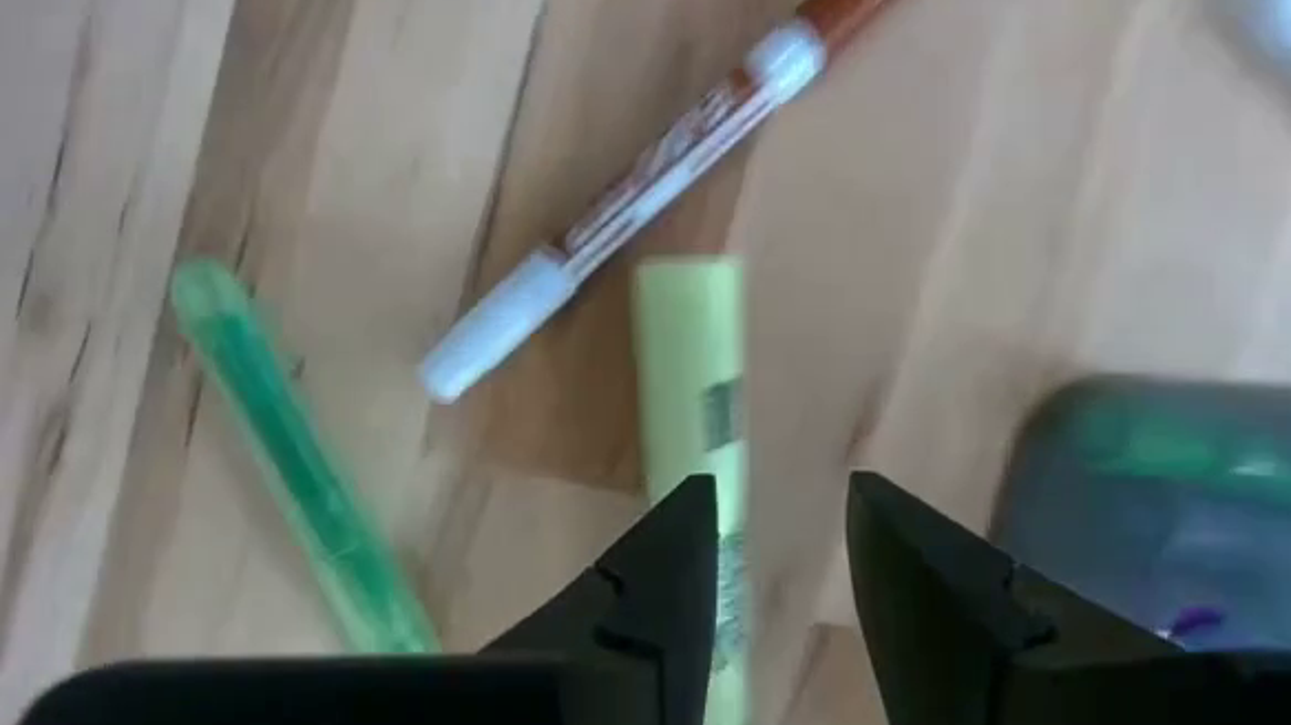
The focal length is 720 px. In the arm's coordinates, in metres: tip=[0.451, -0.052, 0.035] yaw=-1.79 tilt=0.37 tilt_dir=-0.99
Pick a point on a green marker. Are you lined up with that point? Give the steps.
Green marker: at (370, 600)
Spot straight below the gripper: (739, 463)
Error right in the image ~ -0.067 m
Error up in the image ~ -0.023 m
Image right, in the arm's axes = (cos(yaw), sin(yaw)) = (cos(-1.79), sin(-1.79)) = (-0.217, -0.976)
Image up, in the arm's axes = (-sin(yaw), cos(yaw)) = (0.976, -0.217)
Move = error right * image right + error up * image up = -0.067 * (-0.217, -0.976) + (-0.023) * (0.976, -0.217) = (-0.008, 0.070) m
Goal = tip + move = (0.451, -0.052) + (-0.008, 0.070) = (0.443, 0.018) m
Length of the move = sqrt((-0.008)**2 + 0.070**2) = 0.070 m
Lined up (within 0.02 m)? 0.070 >= 0.02, so no
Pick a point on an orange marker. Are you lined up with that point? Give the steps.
Orange marker: at (799, 47)
Spot straight below the gripper: (739, 463)
Error right in the image ~ 0.011 m
Error up in the image ~ 0.076 m
Image right, in the arm's axes = (cos(yaw), sin(yaw)) = (cos(-1.79), sin(-1.79)) = (-0.217, -0.976)
Image up, in the arm's axes = (-sin(yaw), cos(yaw)) = (0.976, -0.217)
Move = error right * image right + error up * image up = 0.011 * (-0.217, -0.976) + 0.076 * (0.976, -0.217) = (0.072, -0.027) m
Goal = tip + move = (0.451, -0.052) + (0.072, -0.027) = (0.523, -0.079) m
Length of the move = sqrt(0.072**2 + (-0.027)**2) = 0.077 m
Lined up (within 0.02 m)? 0.077 >= 0.02, so no
